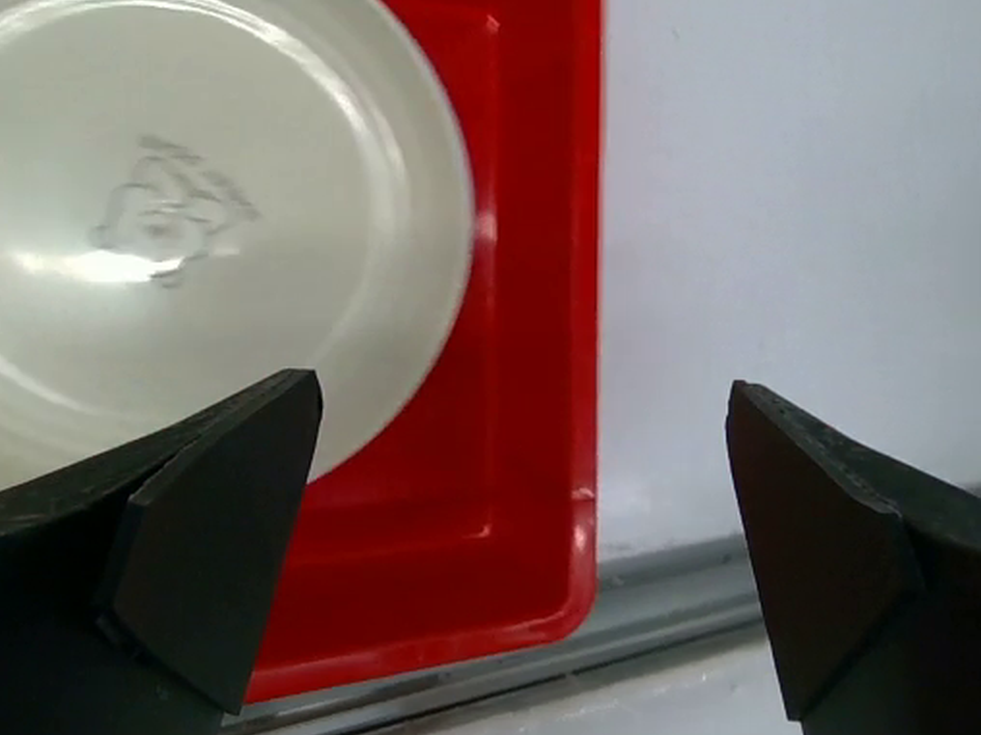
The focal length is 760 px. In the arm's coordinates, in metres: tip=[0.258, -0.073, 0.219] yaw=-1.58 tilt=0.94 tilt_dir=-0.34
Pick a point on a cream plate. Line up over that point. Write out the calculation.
Cream plate: at (203, 180)
Going straight down, the gripper lands at: (375, 346)
Offset right in the picture ≈ -0.059 m
Offset up in the picture ≈ 0.058 m
Picture right, in the arm's axes = (cos(yaw), sin(yaw)) = (cos(-1.58), sin(-1.58)) = (-0.009, -1.000)
Picture up, in the arm's axes = (-sin(yaw), cos(yaw)) = (1.000, -0.009)
Move = offset right · picture right + offset up · picture up = -0.059 · (-0.009, -1.000) + 0.058 · (1.000, -0.009) = (0.059, 0.058) m
New position = tip + move = (0.258, -0.073) + (0.059, 0.058) = (0.317, -0.015) m
Distance to move = √(0.059² + 0.058²) = 0.083 m
Lined up before moving (within 0.02 m)? 0.083 ≥ 0.02, so no
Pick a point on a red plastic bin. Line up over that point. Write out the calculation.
Red plastic bin: at (443, 550)
Going straight down, the gripper lands at: (375, 346)
Offset right in the picture ≈ 0.044 m
Offset up in the picture ≈ -0.101 m
Picture right, in the arm's axes = (cos(yaw), sin(yaw)) = (cos(-1.58), sin(-1.58)) = (-0.009, -1.000)
Picture up, in the arm's axes = (-sin(yaw), cos(yaw)) = (1.000, -0.009)
Move = offset right · picture right + offset up · picture up = 0.044 · (-0.009, -1.000) + (-0.101) · (1.000, -0.009) = (-0.101, -0.043) m
New position = tip + move = (0.258, -0.073) + (-0.101, -0.043) = (0.157, -0.116) m
Distance to move = √((-0.101)² + (-0.043)²) = 0.110 m
Lined up before moving (within 0.02 m)? 0.110 ≥ 0.02, so no
